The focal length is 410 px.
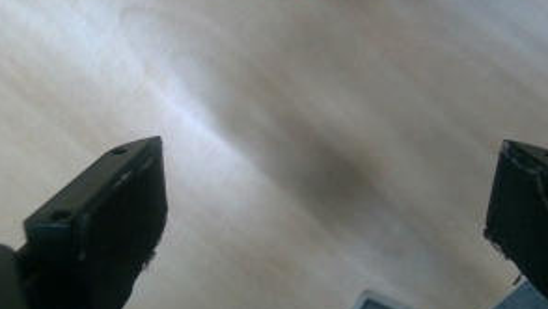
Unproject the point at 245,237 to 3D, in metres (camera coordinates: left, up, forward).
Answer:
(0.010, -0.030, 0.149)

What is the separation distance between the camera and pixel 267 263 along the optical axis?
15.2cm

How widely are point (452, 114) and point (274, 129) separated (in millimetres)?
60

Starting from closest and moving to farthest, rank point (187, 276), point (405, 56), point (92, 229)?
point (92, 229) → point (405, 56) → point (187, 276)

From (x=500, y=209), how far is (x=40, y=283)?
9.0 cm

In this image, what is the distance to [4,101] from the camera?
0.142 metres

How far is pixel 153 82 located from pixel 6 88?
0.052 m

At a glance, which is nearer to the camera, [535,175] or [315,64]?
[535,175]

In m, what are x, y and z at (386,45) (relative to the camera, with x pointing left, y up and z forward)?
(-0.036, 0.035, 0.129)

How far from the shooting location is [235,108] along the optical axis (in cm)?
13.7

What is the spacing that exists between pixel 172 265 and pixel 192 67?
0.242 feet

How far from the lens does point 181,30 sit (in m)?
0.131

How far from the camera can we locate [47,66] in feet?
0.451

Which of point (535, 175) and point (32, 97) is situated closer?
point (535, 175)

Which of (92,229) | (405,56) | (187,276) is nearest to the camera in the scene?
(92,229)

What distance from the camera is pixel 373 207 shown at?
0.143 meters

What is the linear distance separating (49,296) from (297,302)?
0.105 m

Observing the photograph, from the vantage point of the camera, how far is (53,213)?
65 millimetres

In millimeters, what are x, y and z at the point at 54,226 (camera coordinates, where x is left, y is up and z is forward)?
(33, -11, 62)

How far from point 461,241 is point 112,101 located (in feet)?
0.433

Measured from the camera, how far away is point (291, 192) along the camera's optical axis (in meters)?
0.144

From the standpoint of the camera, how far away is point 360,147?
13.8 cm
